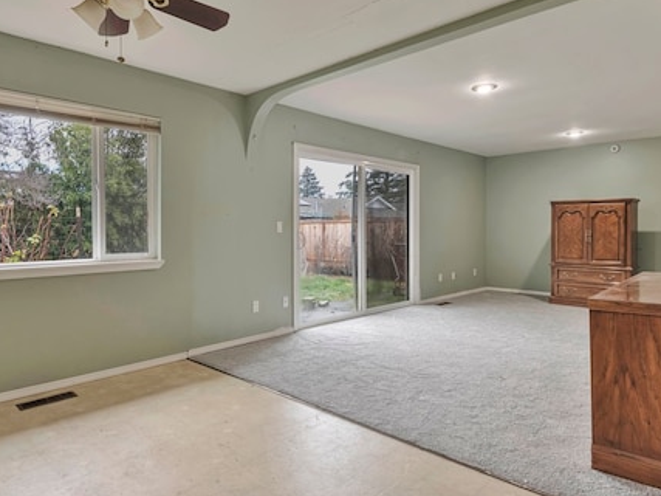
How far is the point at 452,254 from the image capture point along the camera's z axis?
7.21 metres

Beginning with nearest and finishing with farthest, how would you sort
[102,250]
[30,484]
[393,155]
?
[30,484]
[102,250]
[393,155]

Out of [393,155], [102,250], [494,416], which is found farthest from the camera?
[393,155]

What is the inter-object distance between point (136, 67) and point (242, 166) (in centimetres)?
124

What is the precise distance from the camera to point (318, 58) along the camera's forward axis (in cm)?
325

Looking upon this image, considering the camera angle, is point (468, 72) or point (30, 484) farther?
point (468, 72)

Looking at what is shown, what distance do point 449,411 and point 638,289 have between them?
1230mm

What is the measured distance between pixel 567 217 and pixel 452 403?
4.85 meters

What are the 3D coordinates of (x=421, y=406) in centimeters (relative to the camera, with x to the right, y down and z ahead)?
(56, 98, 279)

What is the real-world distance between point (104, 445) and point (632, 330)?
102 inches

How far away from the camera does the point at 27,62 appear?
2803 millimetres

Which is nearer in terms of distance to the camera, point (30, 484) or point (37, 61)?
point (30, 484)

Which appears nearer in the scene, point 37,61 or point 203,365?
point 37,61

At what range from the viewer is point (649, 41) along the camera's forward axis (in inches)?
123

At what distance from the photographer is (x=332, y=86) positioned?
3990 millimetres

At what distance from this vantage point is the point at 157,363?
3.55 meters

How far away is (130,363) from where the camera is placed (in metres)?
3.41

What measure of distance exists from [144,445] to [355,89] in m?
3.33

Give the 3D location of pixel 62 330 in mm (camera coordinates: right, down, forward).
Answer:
(-1908, 585, 3036)

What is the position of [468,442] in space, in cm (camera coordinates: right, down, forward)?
(70, 100, 234)

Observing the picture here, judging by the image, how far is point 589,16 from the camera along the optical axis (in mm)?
2737

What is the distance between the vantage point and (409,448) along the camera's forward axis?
2.29m

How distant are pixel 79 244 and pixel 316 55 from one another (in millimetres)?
2263
